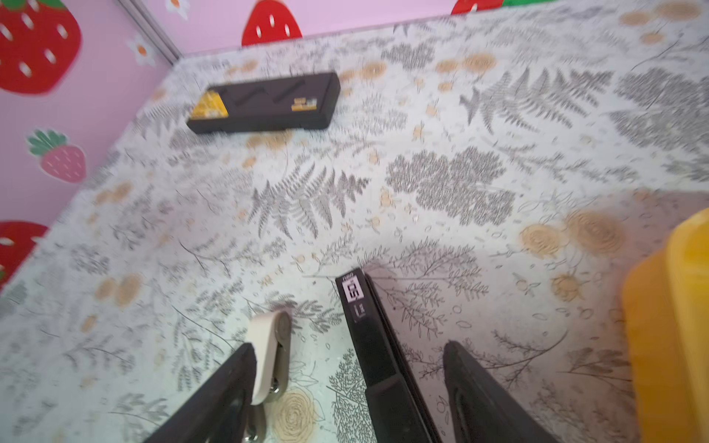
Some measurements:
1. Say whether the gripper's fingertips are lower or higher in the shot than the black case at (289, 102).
lower
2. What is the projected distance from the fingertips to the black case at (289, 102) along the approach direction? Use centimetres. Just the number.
32.5
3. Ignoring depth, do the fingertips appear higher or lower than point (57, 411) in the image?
higher
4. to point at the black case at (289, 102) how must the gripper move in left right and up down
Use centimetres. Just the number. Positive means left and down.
[8.3, -6.2]
